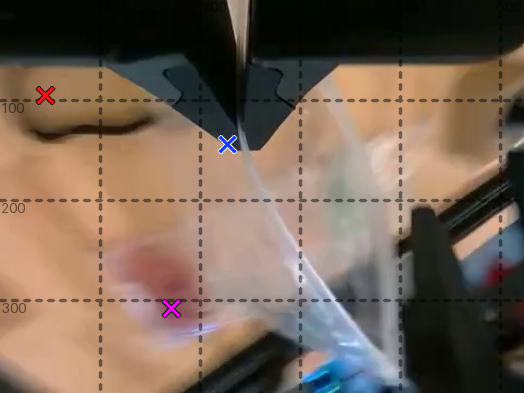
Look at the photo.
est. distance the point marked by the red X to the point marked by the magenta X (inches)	8.8
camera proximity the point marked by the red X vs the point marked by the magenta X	point marked by the red X
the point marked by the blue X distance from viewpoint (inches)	3.9
